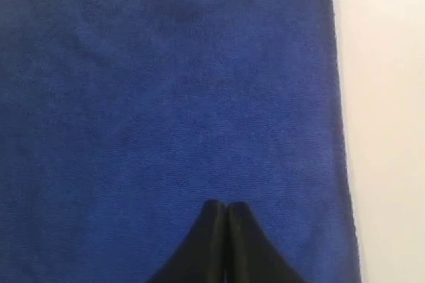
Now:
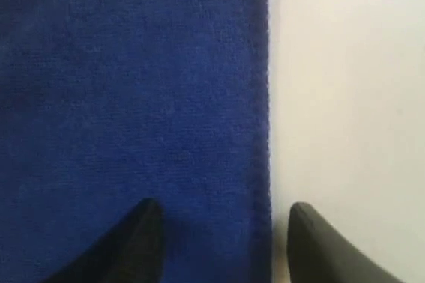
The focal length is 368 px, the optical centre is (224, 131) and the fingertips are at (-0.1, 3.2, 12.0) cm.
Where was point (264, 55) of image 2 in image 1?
[333, 50]
